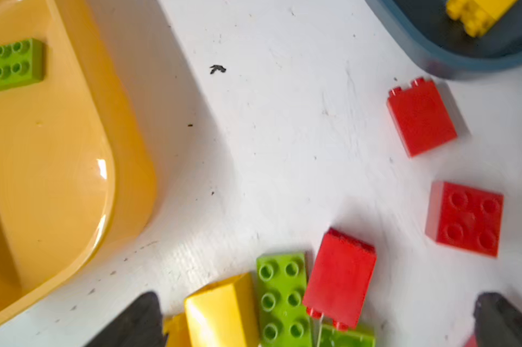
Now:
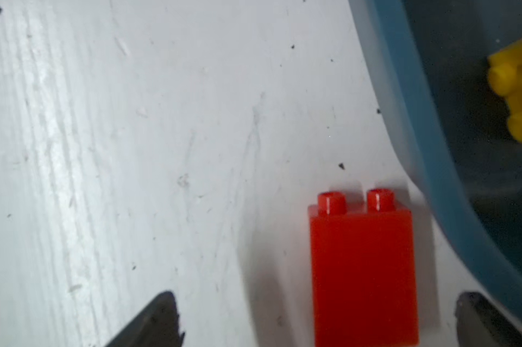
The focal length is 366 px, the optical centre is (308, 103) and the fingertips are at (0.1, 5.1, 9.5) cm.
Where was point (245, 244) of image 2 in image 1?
[362, 130]
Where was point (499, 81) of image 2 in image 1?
[452, 13]
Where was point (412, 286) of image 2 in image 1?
[444, 110]
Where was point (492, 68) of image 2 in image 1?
[447, 9]
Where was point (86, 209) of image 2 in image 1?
[286, 139]
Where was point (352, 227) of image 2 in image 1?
[407, 96]
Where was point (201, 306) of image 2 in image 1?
[351, 165]
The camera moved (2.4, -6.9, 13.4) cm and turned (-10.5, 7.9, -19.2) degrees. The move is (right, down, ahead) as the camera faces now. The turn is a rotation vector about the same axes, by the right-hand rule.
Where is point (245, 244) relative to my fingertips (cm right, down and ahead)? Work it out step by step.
Match in image 1: (362, 130)
Lens distortion: small
Without the rotation = (362, 130) rotated by (10.5, -7.9, 19.2) degrees = (311, 72)
Shift in y = 72 − 244 = -172 px
Pixels from centre = 72 − 103 = -31 px
Depth = (focal length × move down − pixels from centre × move ahead) / shift = (366 × (-6.9) − (-31) × 13.4) / (-172) = (-2525.4 − (-415.4)) / (-172) = -2110 / (-172) = 12.3 cm
Right of the camera ≈ -2.1 cm
Down from the camera ≈ 4.4 cm
From the fingertips = (right, down, depth) − fingertips = (-2.1, 4.4, 12.3) − (0.1, 5.1, 9.5) = (-2.2, -0.7, 2.8) cm
Would the fingertips close on that exact spot? no
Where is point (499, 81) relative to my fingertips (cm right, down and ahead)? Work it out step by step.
Match in image 1: (452, 13)
Lens distortion: small, but non-square pixels can throw off triangulation
Estimated depth ≈ 11.8 cm
Right of the camera = (x − centre x) × depth / focal length = (499 − 308) × 11.8 / 366 = 6.2 cm
Down from the camera = (y − centre y) × depth / focal length = (81 − 103) × 11.8 / 366 = -0.7 cm
From the fingertips = (right, down, depth) − fingertips = (6.2, -0.7, 11.8) − (0.1, 5.1, 9.5) = (6.1, -5.8, 2.3) cm
Would the fingertips close on that exact spot? no
